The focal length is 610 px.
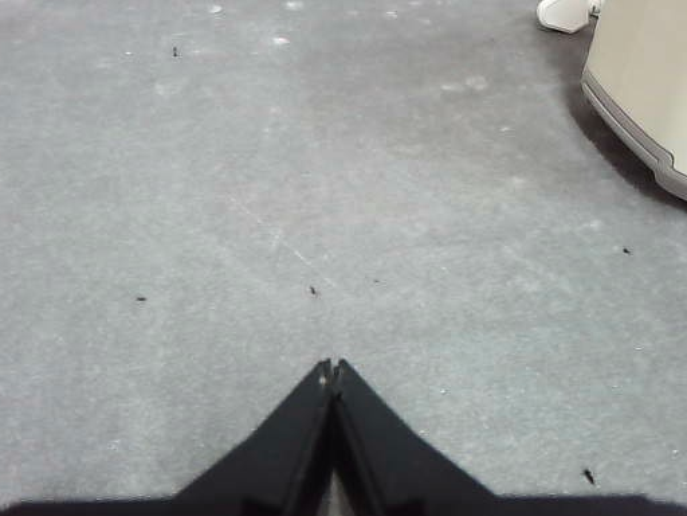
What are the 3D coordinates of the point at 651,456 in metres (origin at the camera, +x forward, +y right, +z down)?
(0.210, 0.104, 0.067)

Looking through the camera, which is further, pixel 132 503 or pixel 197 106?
pixel 197 106

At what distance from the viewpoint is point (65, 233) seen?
289mm

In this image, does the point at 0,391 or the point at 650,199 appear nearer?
the point at 0,391

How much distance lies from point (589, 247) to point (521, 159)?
0.076 metres

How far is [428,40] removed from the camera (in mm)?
462

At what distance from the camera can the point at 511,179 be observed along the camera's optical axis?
13.01 inches

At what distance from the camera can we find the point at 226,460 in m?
0.088

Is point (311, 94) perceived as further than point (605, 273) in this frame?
Yes

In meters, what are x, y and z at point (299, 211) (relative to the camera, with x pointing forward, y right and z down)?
(0.306, -0.022, -0.023)

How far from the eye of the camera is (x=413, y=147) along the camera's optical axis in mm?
352

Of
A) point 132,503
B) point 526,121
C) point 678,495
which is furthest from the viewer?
point 526,121

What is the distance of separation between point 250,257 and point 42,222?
0.347 ft

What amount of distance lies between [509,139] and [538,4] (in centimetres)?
22.7

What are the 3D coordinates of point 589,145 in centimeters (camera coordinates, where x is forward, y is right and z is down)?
(35.6, 14.2, -6.5)

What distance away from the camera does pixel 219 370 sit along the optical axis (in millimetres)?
232

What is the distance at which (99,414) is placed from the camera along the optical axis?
0.711ft

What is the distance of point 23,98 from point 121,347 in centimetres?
23.1

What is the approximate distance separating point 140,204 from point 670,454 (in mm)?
252

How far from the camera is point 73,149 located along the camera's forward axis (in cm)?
34.2

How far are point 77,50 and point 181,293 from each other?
0.271 m

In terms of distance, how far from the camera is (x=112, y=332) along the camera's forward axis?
9.63 inches

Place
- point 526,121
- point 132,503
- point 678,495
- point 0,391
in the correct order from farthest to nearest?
point 526,121 > point 0,391 > point 678,495 > point 132,503
